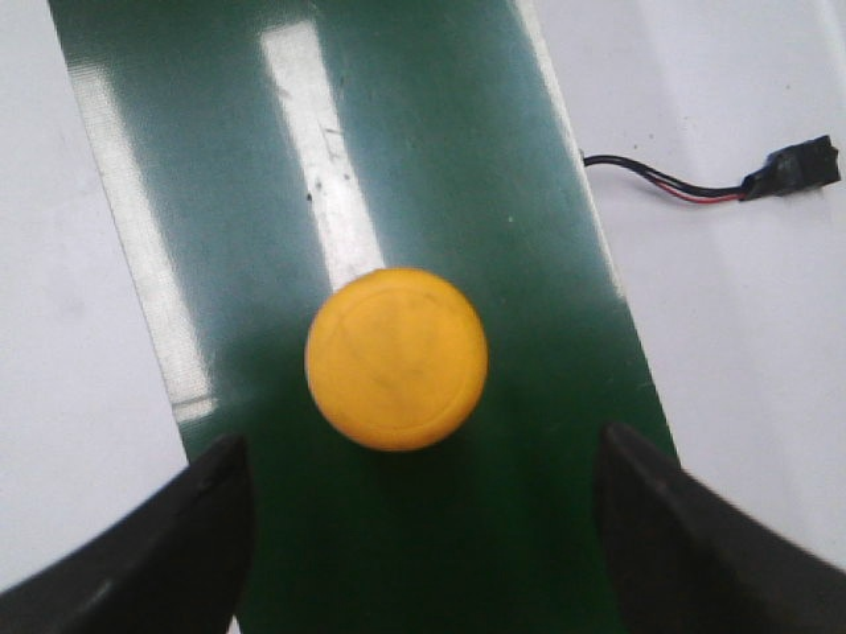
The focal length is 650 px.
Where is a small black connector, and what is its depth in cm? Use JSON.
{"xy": [803, 165], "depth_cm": 27.8}
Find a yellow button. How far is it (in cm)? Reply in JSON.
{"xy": [394, 349], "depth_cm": 13.6}
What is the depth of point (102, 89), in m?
0.207
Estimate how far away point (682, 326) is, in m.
0.284
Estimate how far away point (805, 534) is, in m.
0.284
